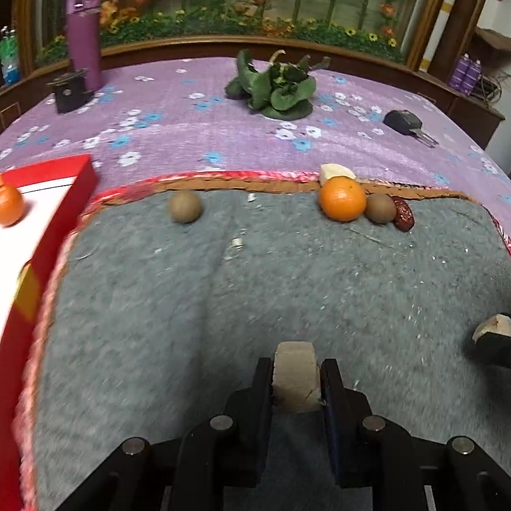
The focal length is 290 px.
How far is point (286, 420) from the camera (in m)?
0.126
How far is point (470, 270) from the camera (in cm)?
21.4
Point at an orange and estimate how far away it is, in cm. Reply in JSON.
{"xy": [341, 197], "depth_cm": 19.1}
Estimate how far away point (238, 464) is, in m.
0.067
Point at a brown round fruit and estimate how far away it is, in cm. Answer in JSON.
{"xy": [381, 208], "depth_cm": 20.3}
